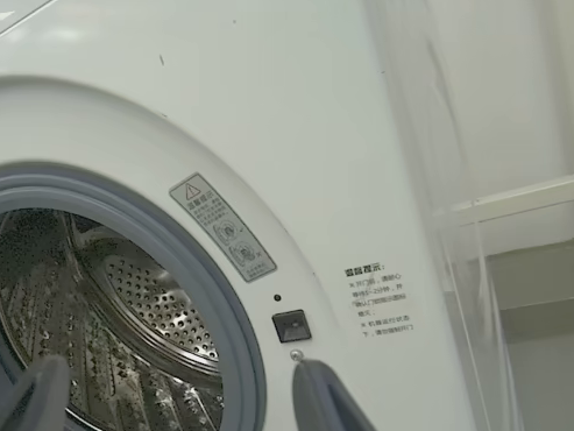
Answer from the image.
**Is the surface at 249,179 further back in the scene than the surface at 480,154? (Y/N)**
N

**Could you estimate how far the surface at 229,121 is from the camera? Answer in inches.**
12.7 in

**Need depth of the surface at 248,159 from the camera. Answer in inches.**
12.9 in

